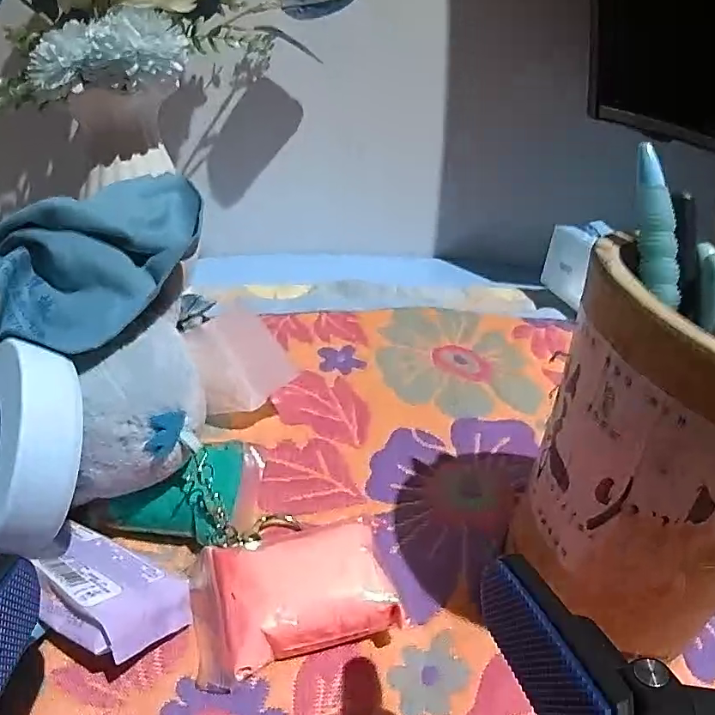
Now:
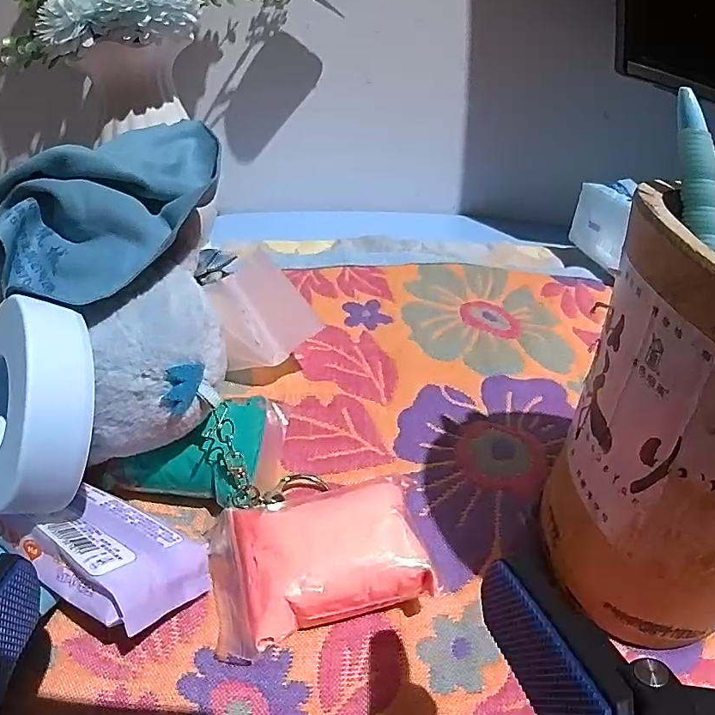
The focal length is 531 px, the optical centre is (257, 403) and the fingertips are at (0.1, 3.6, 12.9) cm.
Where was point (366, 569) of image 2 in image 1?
[337, 603]
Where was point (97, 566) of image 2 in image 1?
[86, 598]
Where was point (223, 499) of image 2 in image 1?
[203, 538]
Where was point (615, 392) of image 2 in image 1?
[571, 436]
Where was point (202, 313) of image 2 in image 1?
[183, 363]
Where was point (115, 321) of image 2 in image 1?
[102, 370]
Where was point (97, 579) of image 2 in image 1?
[86, 610]
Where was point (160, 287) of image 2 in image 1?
[144, 338]
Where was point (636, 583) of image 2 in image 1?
[597, 612]
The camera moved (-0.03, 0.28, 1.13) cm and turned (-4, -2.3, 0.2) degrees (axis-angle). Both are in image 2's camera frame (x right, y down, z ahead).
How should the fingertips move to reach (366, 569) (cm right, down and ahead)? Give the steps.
In image 1: (337, 603)
Lens distortion: small
Corrected for the turn = (337, 603) rotated by (4, 2.3, -0.2) degrees = (357, 563)
Shift in x = 357 - 366 = -9 px, too small to triangulate
Depth ≈ 14.3 cm
Right of the camera ≈ 3.1 cm
Down from the camera ≈ 4.7 cm
Offset = (right, down, depth) - fingertips = (3.1, 4.7, 14.3) - (0.1, 3.6, 12.9) = (3.0, 1.1, 1.4) cm
Between the fingers? maybe
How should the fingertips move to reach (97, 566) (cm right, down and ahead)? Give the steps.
In image 1: (86, 598)
Lens distortion: too large to triangulate
Depth ≈ 13.8 cm
Right of the camera ≈ -4.5 cm
Down from the camera ≈ 4.5 cm
Offset = (right, down, depth) - fingertips = (-4.5, 4.5, 13.8) - (0.1, 3.6, 12.9) = (-4.6, 0.9, 0.9) cm
Between the fingers? maybe
